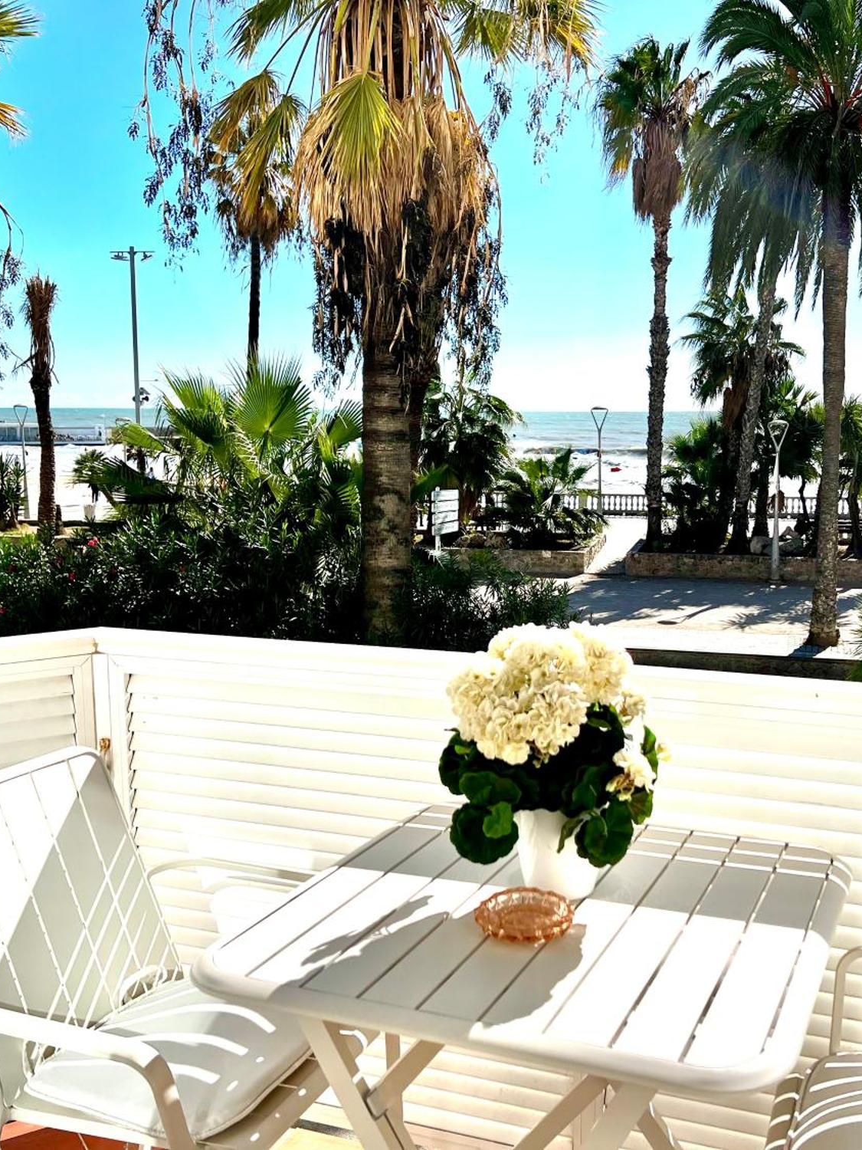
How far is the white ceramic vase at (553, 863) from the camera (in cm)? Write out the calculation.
Endpoints: (517, 812), (581, 900)
Real span ≈ 14.1 cm
Span in the image = √((581 - 517)² + (900 - 812)²) = 109 px
Focal length ≈ 1050 px
Distance = focal length × real span / span in the image = 1050 × 14.1 / 109 = 135.8 cm
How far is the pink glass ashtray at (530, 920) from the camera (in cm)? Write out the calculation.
Endpoints: (474, 910), (573, 920)
Real span ≈ 12.5 cm
Span in the image = √((573 - 474)² + (920 - 910)²) = 100 px
Distance = focal length × real span / span in the image = 1050 × 12.5 / 100 = 131.2 cm
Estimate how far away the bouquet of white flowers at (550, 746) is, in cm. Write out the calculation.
Endpoints: (579, 625), (579, 856)
Real span ≈ 28.4 cm
Span in the image = 856 - 625 = 231 px
Distance = focal length × real span / span in the image = 1050 × 28.4 / 231 = 129.1 cm
